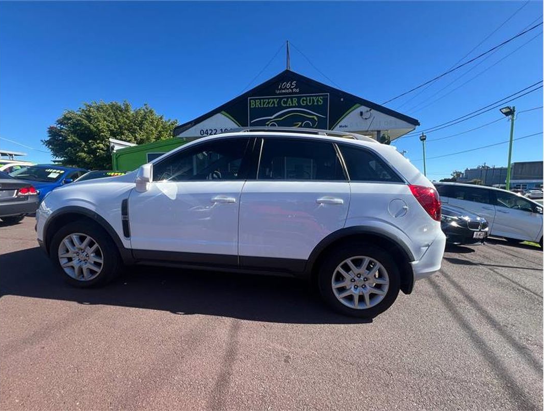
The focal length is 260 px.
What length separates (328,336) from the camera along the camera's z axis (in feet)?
7.98

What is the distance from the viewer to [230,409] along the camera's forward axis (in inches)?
64.1

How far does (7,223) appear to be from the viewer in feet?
22.0

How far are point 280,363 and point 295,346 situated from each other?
247 millimetres

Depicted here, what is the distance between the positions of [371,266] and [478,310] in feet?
5.06

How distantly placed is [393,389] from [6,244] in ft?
21.9

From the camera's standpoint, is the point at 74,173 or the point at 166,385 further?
the point at 74,173

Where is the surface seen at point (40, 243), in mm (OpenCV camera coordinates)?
(-3008, 491, 3261)

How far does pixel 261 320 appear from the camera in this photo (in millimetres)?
2644

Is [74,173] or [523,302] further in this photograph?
[74,173]

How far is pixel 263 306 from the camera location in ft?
9.52

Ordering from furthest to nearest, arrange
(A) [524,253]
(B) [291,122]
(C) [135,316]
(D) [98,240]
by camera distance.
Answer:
(B) [291,122] → (A) [524,253] → (D) [98,240] → (C) [135,316]

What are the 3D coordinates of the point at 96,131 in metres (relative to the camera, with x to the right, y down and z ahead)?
(-14.56, -6.07, 20.84)

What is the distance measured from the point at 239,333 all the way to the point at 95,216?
221 cm

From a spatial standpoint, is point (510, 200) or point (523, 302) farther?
point (510, 200)

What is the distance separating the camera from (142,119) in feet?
79.3

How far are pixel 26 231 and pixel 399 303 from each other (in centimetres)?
789

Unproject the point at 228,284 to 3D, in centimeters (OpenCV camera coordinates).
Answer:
(-60, 105, 341)

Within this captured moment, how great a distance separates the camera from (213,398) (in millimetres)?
1700

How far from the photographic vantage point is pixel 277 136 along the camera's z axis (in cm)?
299

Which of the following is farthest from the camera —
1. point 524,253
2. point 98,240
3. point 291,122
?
point 291,122

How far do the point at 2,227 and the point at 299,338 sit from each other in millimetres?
8048

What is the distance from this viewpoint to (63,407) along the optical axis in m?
1.60
